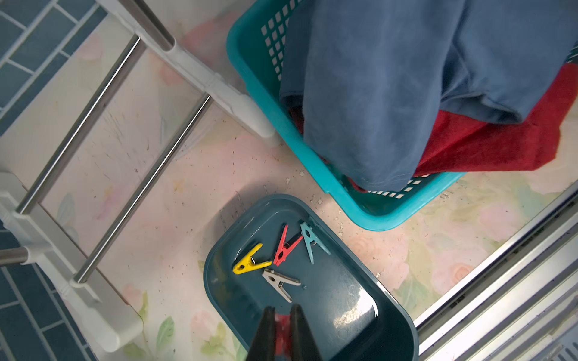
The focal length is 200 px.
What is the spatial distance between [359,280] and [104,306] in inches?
15.05

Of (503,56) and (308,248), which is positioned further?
(308,248)

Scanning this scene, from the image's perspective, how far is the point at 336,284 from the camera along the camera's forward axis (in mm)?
283

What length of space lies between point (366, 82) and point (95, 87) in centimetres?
47.0

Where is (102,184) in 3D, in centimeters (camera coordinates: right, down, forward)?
(-30.7, -1.5, 34.4)

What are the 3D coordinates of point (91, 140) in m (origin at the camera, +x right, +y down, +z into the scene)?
(-0.331, -0.087, 0.351)

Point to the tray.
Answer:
(344, 300)

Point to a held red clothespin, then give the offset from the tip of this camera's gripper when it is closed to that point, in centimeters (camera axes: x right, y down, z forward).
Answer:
(283, 331), offset (0.0, 0.2, -1.3)

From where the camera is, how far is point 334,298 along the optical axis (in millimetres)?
283

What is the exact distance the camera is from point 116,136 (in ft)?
1.131

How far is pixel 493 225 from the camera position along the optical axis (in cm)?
26.7

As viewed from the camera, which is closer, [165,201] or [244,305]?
[244,305]

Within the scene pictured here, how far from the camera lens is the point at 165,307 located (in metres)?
0.320

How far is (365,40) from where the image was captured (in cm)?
8.9

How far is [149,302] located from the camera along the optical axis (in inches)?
12.76

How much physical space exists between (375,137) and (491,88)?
93mm

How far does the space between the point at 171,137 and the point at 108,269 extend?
9.07 inches

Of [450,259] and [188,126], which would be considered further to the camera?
[188,126]

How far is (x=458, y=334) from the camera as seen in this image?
26.8cm
